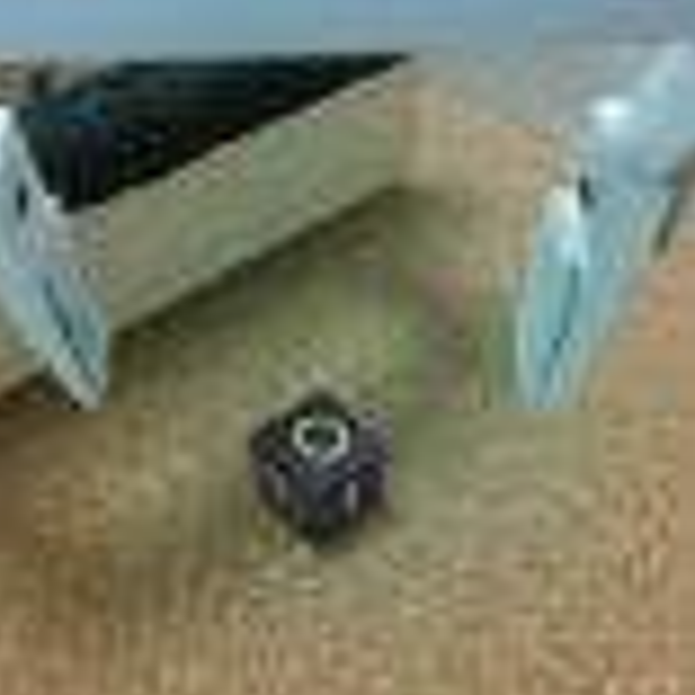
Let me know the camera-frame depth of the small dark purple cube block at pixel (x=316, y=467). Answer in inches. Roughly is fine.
Around 13 in.
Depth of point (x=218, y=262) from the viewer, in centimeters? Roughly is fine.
Its depth is about 42 cm.
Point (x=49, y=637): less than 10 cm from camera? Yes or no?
No.
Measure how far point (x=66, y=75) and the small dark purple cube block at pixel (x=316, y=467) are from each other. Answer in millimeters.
About 326 mm, straight-line.
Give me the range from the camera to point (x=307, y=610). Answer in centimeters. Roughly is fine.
32 cm or so.
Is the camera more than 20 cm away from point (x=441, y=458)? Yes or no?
Yes.
